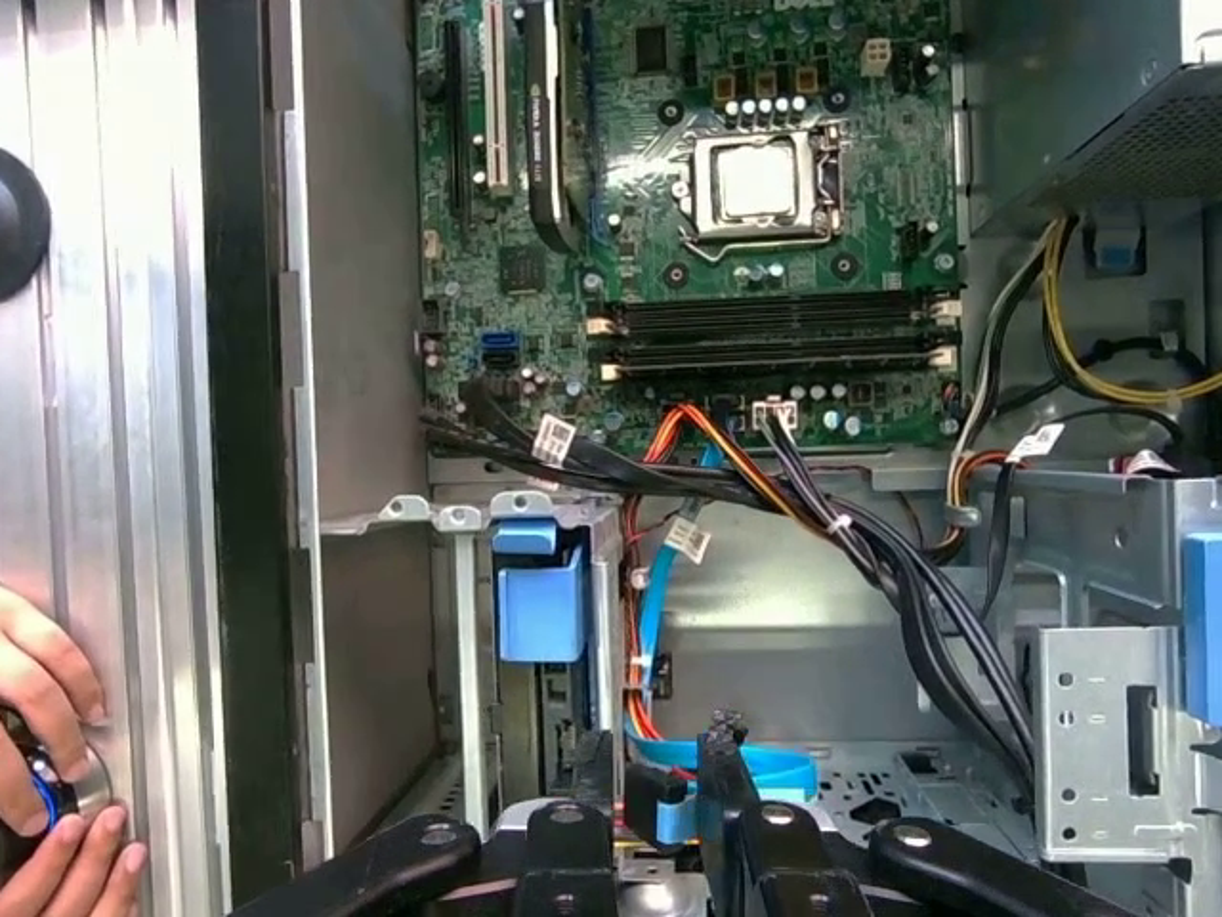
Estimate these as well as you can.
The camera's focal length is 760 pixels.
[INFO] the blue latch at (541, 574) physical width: 1.0 in
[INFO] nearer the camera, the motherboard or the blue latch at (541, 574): the blue latch
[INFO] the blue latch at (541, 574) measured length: 1.6 in
